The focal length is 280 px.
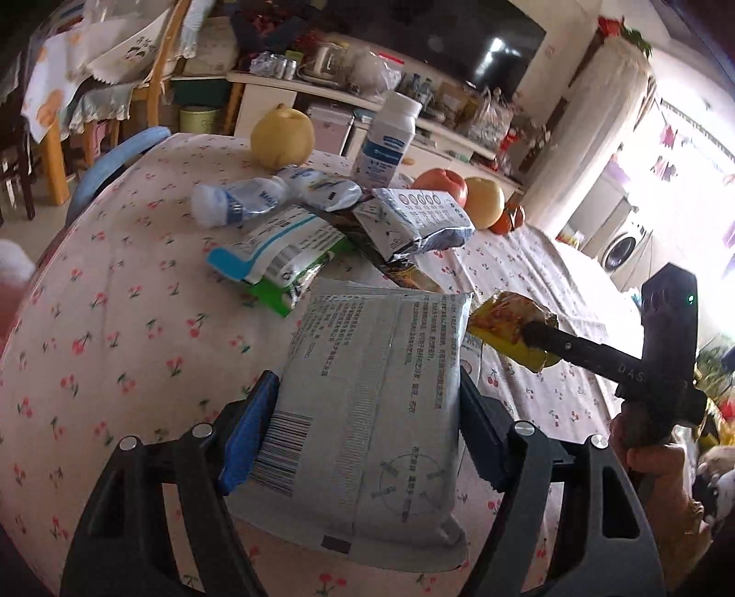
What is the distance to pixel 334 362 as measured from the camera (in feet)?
0.338

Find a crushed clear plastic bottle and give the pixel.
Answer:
[239, 205]

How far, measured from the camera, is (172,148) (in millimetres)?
271

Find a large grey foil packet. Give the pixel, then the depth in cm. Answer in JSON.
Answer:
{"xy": [372, 404], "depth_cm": 9.0}

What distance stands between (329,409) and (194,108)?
149.7cm

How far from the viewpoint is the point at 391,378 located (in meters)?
0.096

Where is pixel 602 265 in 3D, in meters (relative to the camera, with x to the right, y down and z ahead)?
(2.048, -0.299, 1.754)

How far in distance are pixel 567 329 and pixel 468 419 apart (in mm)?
326

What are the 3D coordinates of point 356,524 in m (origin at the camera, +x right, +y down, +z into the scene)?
(-0.002, 0.071, 0.068)

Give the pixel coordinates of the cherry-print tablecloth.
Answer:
(115, 322)

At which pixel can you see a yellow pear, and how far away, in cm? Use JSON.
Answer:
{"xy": [283, 136], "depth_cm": 26.7}

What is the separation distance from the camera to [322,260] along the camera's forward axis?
0.201 meters

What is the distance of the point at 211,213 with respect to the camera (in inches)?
7.66

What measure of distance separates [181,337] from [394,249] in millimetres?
162

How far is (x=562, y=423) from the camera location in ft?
0.655

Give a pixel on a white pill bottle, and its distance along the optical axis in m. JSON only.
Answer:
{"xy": [391, 138], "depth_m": 0.280}

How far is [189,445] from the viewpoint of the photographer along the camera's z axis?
60mm

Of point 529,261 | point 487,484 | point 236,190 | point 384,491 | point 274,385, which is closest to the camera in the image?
point 384,491

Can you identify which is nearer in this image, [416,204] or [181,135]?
[416,204]

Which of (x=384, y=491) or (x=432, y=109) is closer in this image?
(x=384, y=491)

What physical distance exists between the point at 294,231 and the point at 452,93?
5.235 feet

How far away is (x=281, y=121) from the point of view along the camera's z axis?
262 mm
